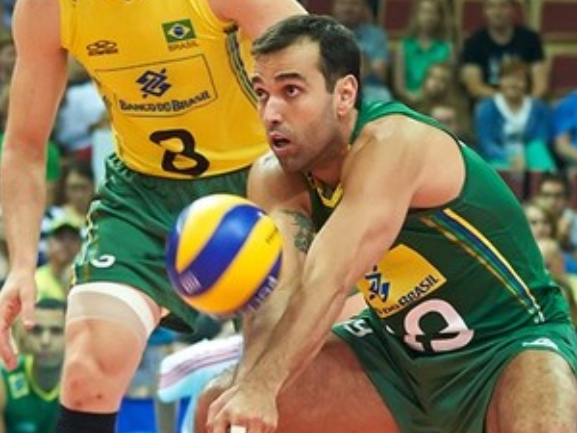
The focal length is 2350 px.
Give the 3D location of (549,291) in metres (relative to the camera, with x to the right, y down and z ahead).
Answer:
(0.72, 0.21, 6.47)

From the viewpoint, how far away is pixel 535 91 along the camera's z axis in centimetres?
1621

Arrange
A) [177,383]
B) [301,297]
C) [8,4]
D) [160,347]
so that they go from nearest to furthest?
[301,297]
[177,383]
[160,347]
[8,4]

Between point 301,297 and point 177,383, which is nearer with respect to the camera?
point 301,297

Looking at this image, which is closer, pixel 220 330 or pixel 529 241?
pixel 529 241

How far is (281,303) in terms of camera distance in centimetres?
573

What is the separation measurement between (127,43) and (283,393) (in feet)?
3.75

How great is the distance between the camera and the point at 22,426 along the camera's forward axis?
1033cm

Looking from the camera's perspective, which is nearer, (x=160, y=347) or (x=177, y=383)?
(x=177, y=383)

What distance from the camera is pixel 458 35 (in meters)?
17.2

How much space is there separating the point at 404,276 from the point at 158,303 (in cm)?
76

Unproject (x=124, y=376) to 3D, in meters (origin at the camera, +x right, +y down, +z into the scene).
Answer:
(-0.45, 0.44, 6.47)

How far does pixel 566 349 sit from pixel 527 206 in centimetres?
779

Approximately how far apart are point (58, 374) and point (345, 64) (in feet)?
15.8

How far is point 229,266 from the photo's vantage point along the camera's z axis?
5.42m

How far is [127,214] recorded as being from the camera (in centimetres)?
677

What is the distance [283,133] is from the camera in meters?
5.89

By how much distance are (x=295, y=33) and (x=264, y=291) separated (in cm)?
73

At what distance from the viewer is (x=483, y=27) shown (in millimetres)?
16514

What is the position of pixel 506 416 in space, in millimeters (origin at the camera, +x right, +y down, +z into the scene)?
(569, 522, 6116)

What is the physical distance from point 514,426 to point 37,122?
1741 mm

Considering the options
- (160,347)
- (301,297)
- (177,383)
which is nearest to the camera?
(301,297)

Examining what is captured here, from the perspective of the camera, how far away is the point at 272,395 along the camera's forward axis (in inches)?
218
